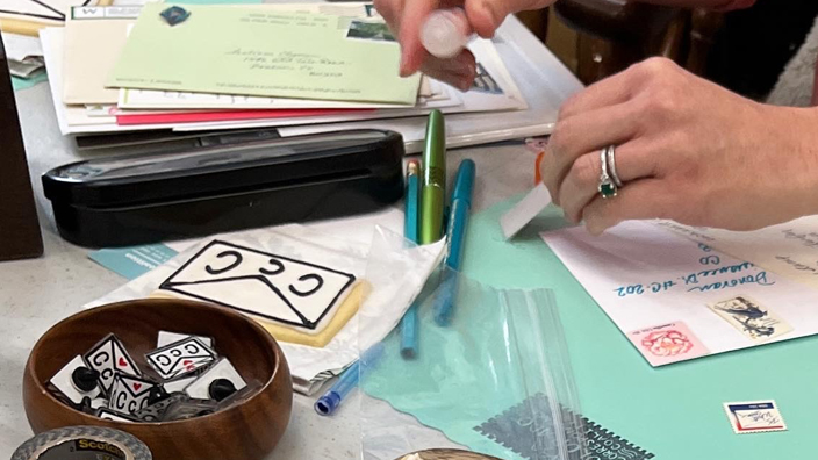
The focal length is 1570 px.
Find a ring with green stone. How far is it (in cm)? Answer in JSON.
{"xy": [605, 178], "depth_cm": 78.6}
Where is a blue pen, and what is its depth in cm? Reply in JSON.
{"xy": [413, 237], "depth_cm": 81.1}
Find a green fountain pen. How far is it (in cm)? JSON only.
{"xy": [433, 179], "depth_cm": 84.2}
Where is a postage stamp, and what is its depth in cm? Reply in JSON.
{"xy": [667, 344], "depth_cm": 74.6}
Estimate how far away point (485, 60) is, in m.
1.018
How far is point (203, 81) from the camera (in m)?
0.920
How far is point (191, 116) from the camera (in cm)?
89.5
